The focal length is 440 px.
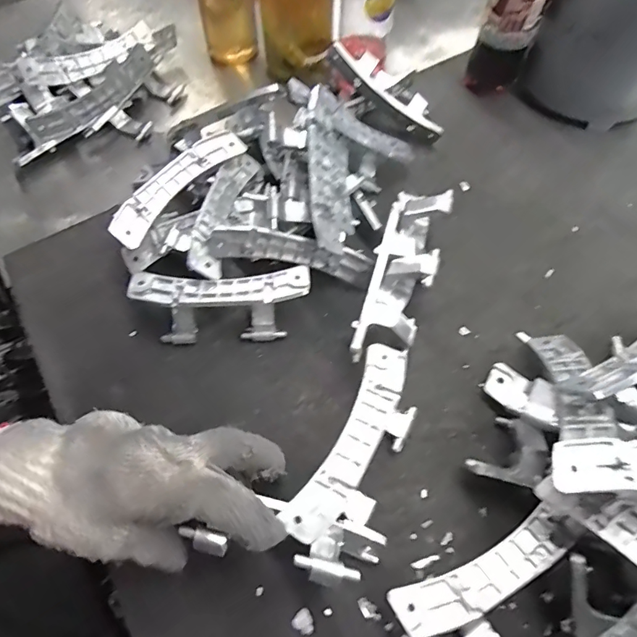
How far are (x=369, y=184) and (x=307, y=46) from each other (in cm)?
23.6

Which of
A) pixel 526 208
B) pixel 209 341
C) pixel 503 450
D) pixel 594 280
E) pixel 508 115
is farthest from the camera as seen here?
pixel 508 115

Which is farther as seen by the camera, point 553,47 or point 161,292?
point 553,47

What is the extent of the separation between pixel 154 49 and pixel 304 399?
0.488 meters

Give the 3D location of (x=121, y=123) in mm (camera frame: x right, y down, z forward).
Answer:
(-236, -233, 518)

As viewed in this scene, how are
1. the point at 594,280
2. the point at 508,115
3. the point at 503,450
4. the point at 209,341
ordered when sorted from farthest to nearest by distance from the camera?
the point at 508,115 → the point at 594,280 → the point at 209,341 → the point at 503,450

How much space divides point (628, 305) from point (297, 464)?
33.9cm

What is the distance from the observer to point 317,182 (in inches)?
14.59

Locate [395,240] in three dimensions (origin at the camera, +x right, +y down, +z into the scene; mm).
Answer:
(69, -71, 401)

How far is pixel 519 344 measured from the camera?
1.327 ft

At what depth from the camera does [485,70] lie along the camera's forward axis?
21.76 inches

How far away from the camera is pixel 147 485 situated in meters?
0.253

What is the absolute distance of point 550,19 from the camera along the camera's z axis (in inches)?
19.12

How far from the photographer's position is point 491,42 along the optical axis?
1.731 feet

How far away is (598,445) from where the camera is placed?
0.261 metres

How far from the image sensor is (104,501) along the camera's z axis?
9.73 inches

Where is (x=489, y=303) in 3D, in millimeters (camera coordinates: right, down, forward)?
(161, -15, 425)

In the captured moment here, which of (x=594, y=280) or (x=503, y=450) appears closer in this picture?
(x=503, y=450)

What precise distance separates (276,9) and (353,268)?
1.034 feet

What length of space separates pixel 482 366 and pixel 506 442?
0.217ft

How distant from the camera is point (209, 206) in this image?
402 millimetres

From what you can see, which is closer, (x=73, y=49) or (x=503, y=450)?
(x=503, y=450)

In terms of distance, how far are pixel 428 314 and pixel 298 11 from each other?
1.272ft
